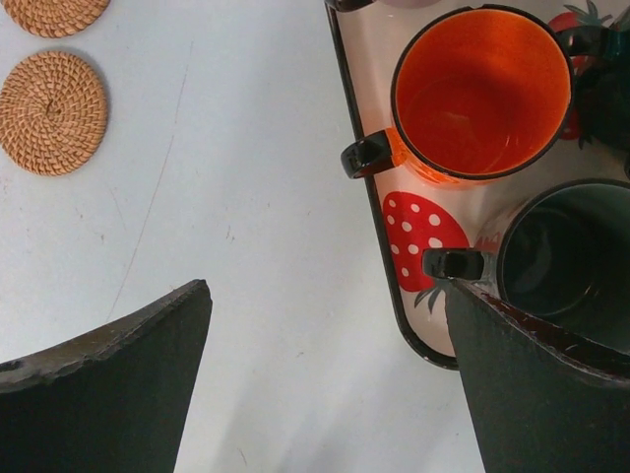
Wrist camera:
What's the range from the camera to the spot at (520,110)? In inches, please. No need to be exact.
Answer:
10
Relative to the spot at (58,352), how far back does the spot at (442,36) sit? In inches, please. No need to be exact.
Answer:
5
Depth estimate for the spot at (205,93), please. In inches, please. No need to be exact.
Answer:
13
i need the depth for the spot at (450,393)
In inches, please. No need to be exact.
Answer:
12
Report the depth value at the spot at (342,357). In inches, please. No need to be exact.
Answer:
12
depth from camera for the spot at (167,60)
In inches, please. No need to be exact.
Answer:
13
